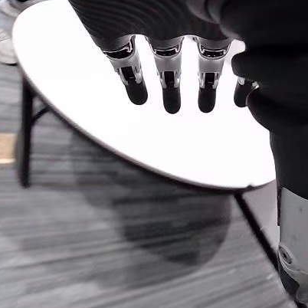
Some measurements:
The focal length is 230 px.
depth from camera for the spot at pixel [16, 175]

29.6 in

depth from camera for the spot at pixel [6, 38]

42.1 in

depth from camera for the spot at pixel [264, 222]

36.0 in

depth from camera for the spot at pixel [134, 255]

26.8 in

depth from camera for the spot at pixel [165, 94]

7.3 in

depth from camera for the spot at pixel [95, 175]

32.9 in

